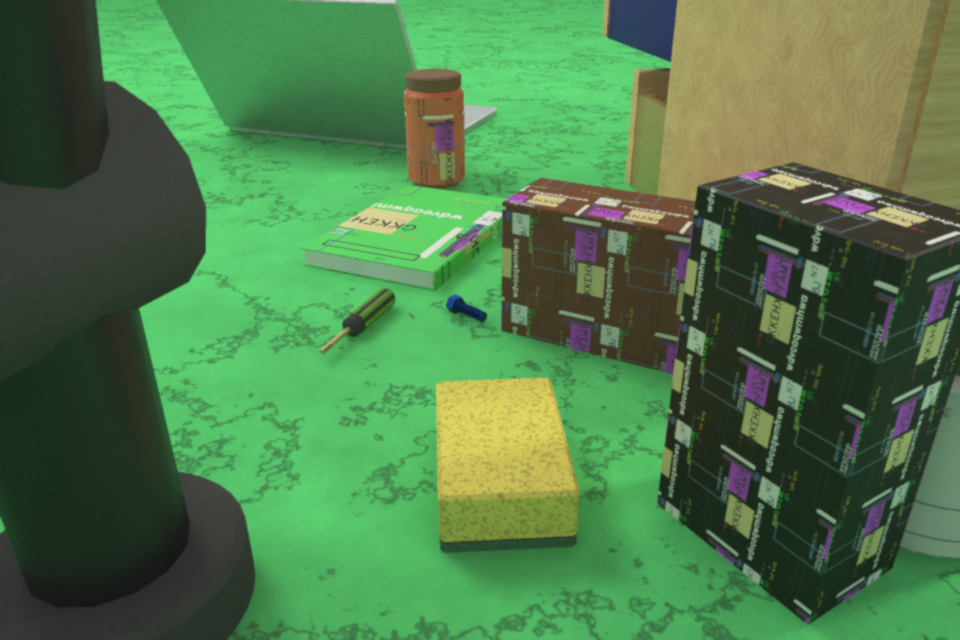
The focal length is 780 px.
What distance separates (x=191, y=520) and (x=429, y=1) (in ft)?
8.436

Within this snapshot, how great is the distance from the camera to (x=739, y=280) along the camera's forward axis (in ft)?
1.044

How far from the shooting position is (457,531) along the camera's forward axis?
1.207ft

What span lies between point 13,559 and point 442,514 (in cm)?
18.2

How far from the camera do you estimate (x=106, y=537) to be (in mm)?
293

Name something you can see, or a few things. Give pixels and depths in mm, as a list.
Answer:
- box [810,376]: 300 mm
- laptop [304,67]: 949 mm

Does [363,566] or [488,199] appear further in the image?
[488,199]

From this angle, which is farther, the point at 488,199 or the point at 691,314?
the point at 488,199

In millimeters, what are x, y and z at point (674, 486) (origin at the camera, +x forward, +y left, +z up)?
(388, -97, -83)

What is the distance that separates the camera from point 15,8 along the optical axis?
20.6 centimetres

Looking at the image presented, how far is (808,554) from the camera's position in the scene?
12.76 inches

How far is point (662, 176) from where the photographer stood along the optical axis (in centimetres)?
67.9

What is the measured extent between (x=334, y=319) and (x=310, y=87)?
49.2 centimetres

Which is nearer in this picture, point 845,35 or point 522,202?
point 845,35

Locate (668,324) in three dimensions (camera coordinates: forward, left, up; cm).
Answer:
(50.3, -12.2, -0.3)

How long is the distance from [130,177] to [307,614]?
0.658 feet

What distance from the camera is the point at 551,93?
130.8 centimetres

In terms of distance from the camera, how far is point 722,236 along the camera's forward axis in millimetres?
320
